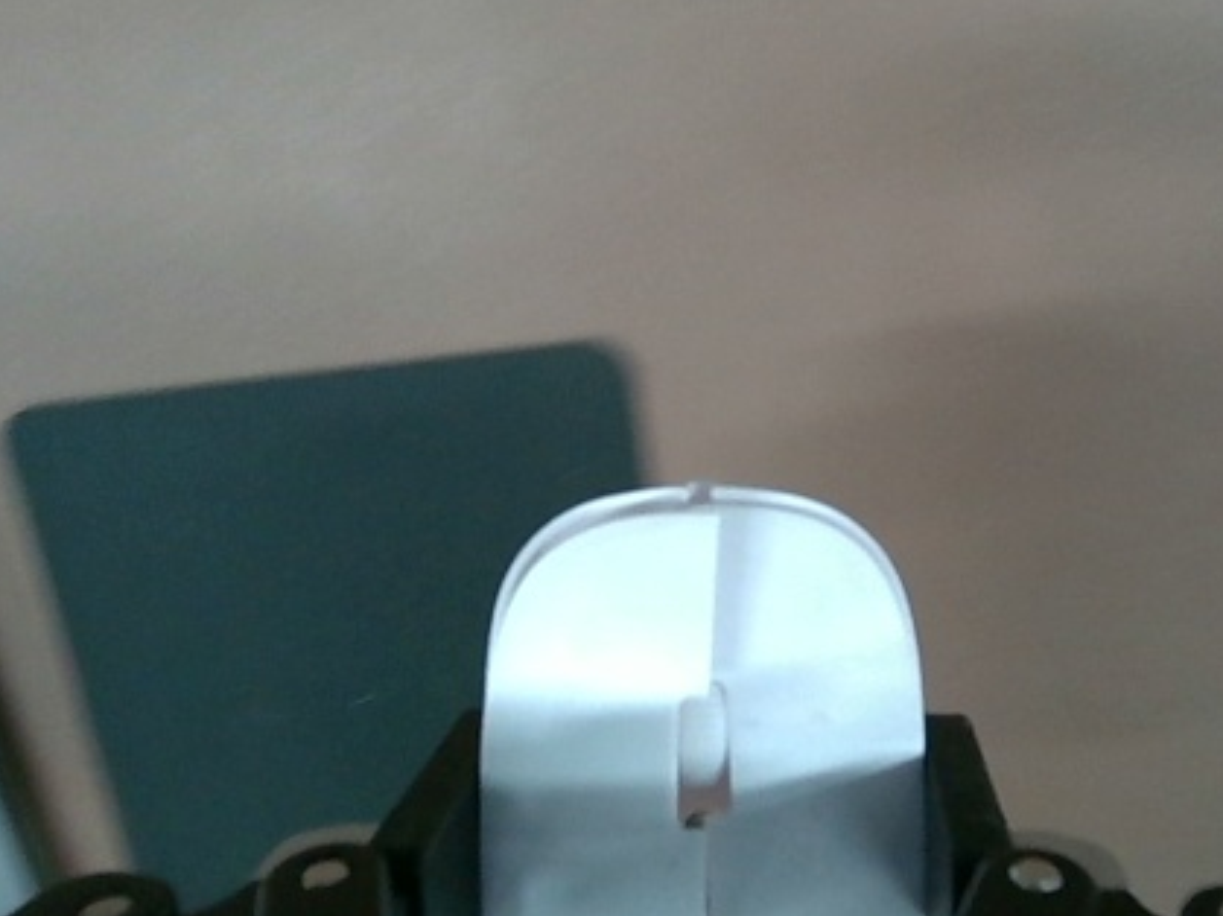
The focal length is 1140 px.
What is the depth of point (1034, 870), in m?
0.11
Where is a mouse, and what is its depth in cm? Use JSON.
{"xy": [704, 789], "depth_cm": 13.1}
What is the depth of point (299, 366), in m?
0.28
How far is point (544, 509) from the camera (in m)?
0.28
